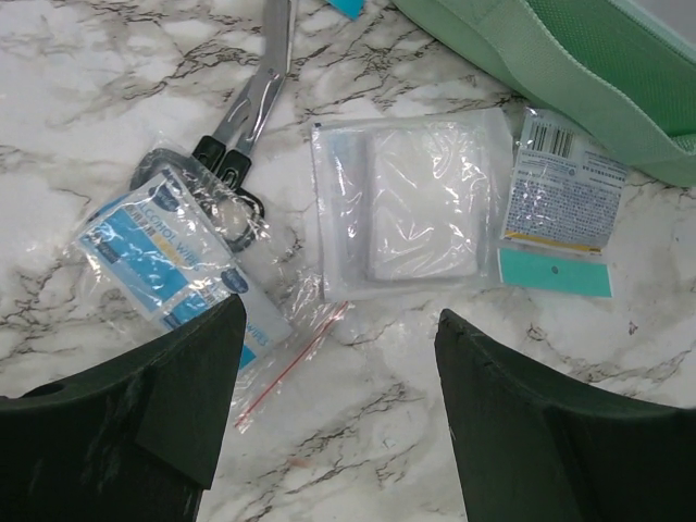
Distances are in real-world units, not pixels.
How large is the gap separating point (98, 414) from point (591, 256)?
0.828ft

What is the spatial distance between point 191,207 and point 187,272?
0.03 m

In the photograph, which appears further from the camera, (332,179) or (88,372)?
(332,179)

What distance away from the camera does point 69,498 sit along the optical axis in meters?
0.07

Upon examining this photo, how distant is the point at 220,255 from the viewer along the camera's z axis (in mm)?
204

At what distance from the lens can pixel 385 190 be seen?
0.702 feet

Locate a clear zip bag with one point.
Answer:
[163, 268]

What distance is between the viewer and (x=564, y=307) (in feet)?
0.84

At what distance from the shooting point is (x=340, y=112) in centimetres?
22.4

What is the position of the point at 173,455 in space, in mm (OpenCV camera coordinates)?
(-42, 45, 100)

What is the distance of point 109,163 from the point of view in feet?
0.67

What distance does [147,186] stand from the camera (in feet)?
0.63

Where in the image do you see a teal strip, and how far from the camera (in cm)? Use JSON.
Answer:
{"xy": [556, 273], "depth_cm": 23.5}

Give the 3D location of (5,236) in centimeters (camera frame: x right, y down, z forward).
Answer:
(-16.1, -1.4, 19.6)

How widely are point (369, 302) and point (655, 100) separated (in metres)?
0.16

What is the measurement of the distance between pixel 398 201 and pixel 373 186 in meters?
0.01

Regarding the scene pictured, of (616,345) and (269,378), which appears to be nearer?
(269,378)

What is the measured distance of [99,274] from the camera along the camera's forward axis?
205 mm

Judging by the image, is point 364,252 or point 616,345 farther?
point 616,345
